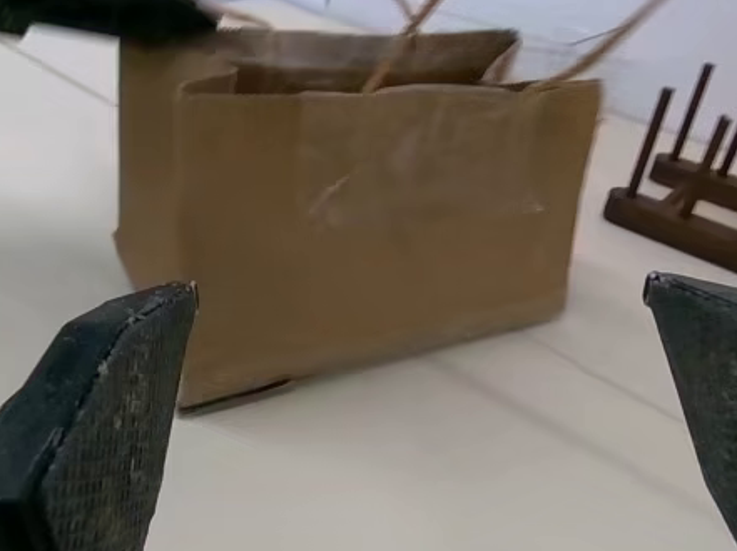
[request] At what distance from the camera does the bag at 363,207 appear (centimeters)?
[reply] About 25.8 centimeters.
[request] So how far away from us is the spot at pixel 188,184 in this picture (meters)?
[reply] About 0.223 meters.
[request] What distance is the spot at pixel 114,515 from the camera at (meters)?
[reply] About 0.072 meters.
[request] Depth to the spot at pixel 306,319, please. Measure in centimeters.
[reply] About 26.8 centimeters.
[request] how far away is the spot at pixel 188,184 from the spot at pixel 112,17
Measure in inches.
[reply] About 2.6 inches.
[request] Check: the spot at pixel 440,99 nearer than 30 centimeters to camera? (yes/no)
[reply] Yes.
